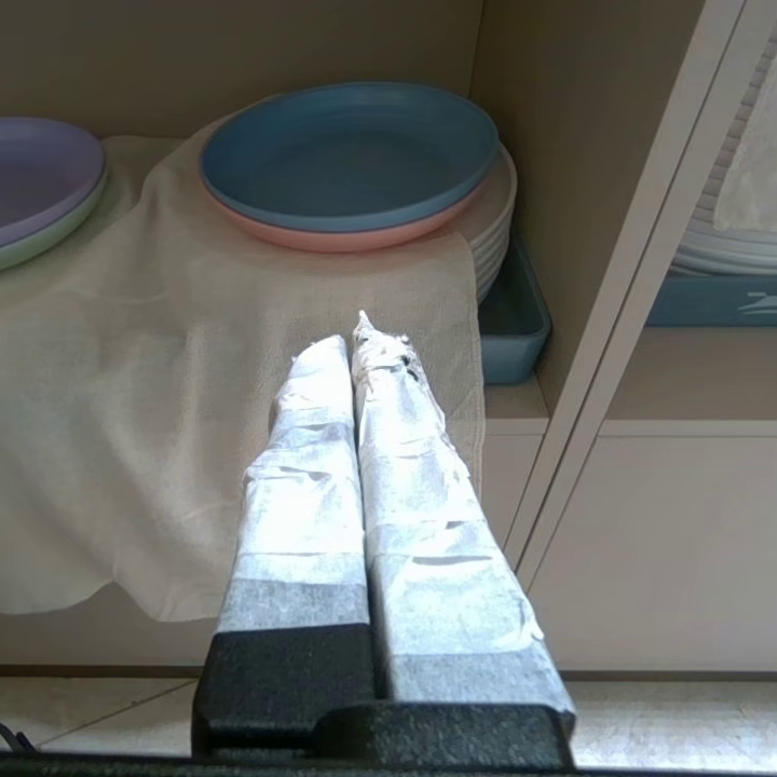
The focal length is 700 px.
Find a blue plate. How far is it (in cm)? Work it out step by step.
Position in the image: (350, 158)
Edges: (201, 167), (497, 148)
Apparent size = √((497 − 201)² + (167 − 148)²) = 297 px
Real size ≈ 19.0 cm
Distance = focal length × real size ÷ apparent size = 700 × 19.0 ÷ 297 = 44.8 cm
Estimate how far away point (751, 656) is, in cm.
66.8
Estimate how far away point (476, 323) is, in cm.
41.0
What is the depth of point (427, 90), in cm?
50.4
